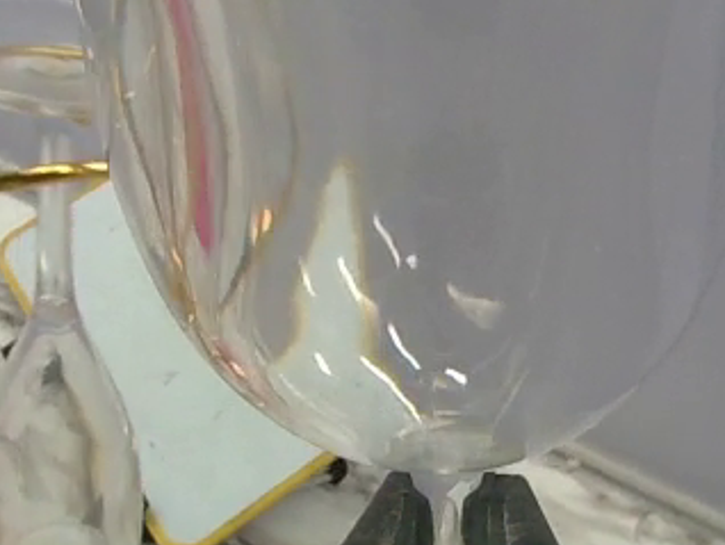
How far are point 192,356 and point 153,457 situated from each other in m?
0.069

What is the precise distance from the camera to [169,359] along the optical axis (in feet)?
1.893

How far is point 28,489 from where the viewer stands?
297 millimetres

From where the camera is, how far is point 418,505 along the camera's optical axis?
12.2 cm

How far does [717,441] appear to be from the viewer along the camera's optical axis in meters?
0.650

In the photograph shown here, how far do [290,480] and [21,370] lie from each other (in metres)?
0.250

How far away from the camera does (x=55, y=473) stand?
29.4cm

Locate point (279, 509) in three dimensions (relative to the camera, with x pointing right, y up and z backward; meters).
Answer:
(-0.053, -0.151, -0.572)

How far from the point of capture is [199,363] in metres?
0.570

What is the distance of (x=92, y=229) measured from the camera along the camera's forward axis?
0.660 metres

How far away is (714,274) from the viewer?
0.599 m

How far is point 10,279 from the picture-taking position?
0.651 metres

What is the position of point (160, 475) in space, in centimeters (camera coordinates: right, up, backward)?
(-11.5, -11.7, -52.9)

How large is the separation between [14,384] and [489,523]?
0.209 m

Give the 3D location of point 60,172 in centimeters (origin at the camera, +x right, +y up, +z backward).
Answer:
(-6.8, 2.2, -22.0)

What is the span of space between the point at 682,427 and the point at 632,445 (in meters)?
0.045
